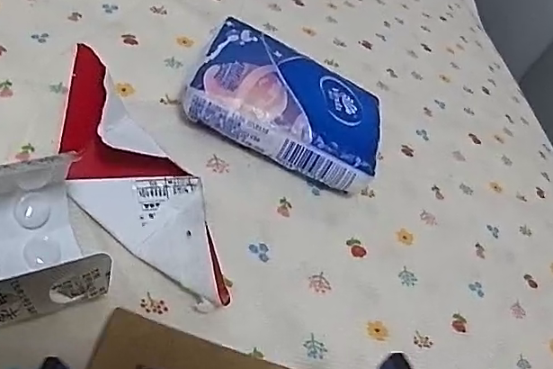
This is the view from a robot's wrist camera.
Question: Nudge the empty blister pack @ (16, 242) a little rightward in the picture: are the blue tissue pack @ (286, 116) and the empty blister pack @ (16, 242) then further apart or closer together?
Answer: closer together

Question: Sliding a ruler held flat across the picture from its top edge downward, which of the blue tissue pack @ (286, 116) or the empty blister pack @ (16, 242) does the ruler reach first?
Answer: the blue tissue pack

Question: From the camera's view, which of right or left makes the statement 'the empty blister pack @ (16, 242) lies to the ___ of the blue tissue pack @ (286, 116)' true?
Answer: left

